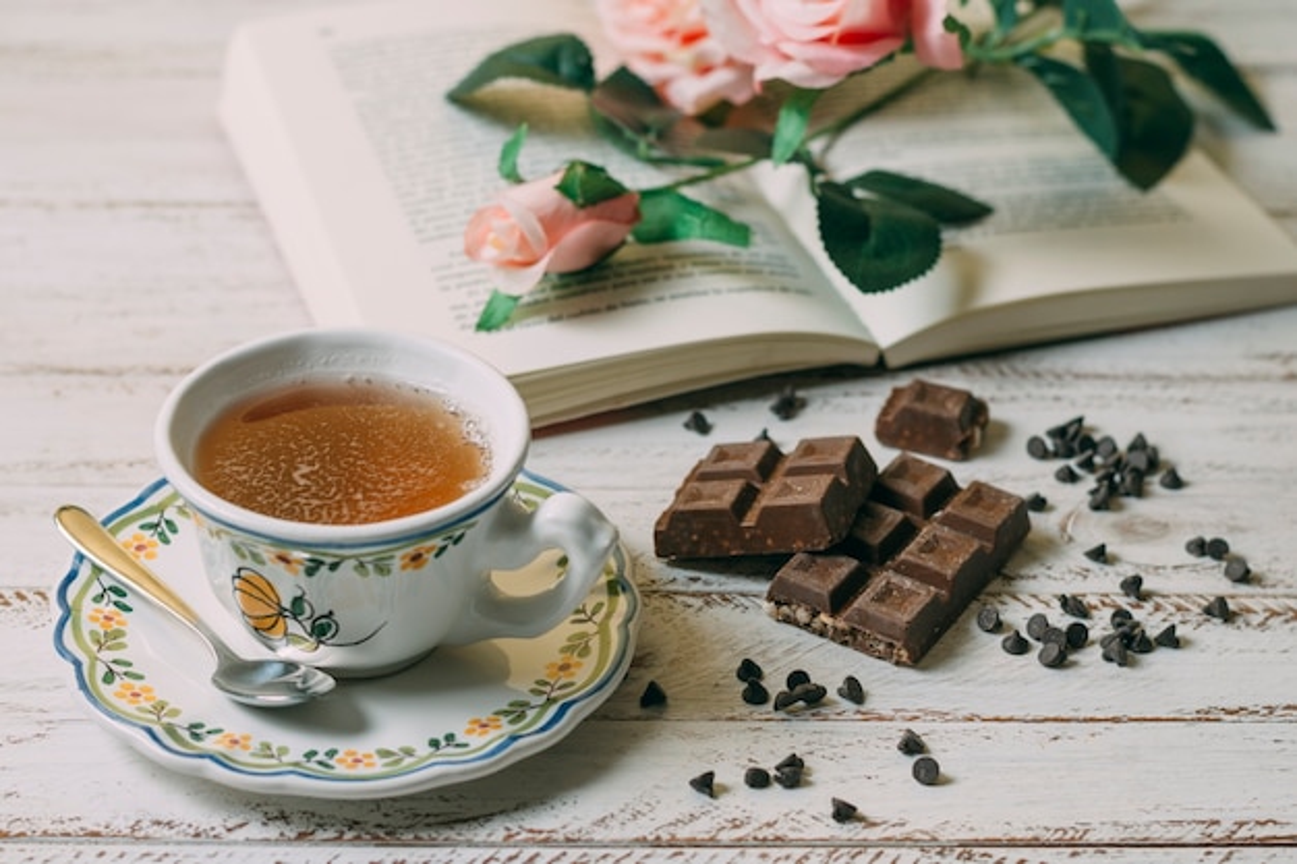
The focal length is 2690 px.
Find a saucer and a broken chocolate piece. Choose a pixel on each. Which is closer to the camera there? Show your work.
Saucer: at (357, 713), depth ≈ 67.6 cm
Broken chocolate piece: at (902, 562), depth ≈ 74.5 cm
Comparison: 67.6 < 74.5
Closer: saucer
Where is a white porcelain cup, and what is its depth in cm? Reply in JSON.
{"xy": [388, 558], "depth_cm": 65.9}
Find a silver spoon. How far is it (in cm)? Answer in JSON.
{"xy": [226, 661], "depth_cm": 67.9}
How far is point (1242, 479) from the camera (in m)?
0.82
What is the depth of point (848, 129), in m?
0.97
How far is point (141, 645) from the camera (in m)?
0.69
